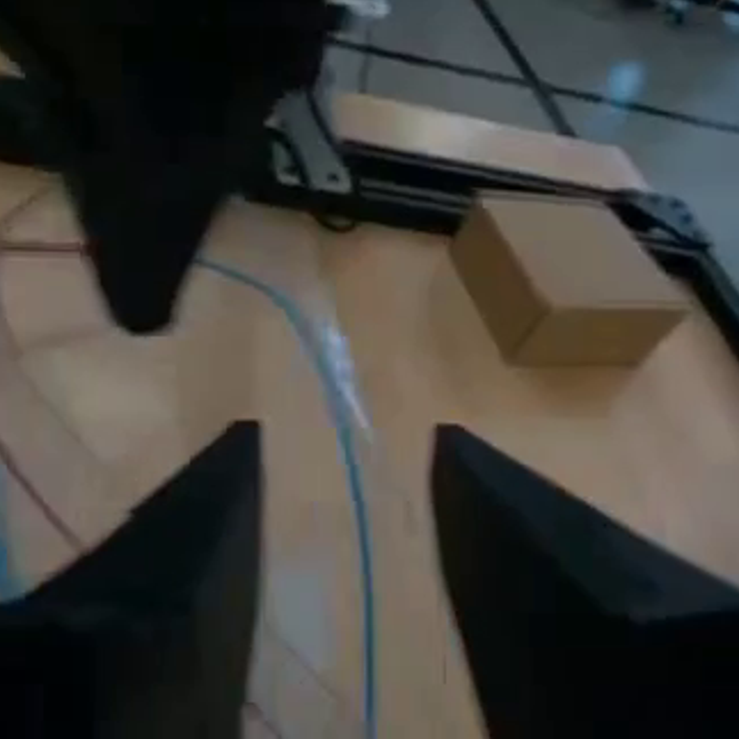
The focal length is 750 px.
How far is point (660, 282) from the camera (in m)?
0.459
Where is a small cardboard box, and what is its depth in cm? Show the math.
Location: (579, 303)
Edge pixels: (463, 280), (669, 280)
Size in pixels = 669 - 463 = 206 px
True size ≈ 12.5 cm
Depth = focal length · true size / size in pixels = 750 · 12.5 / 206 = 45.5 cm
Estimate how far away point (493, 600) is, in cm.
7.9
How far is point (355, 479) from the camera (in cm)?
36.5
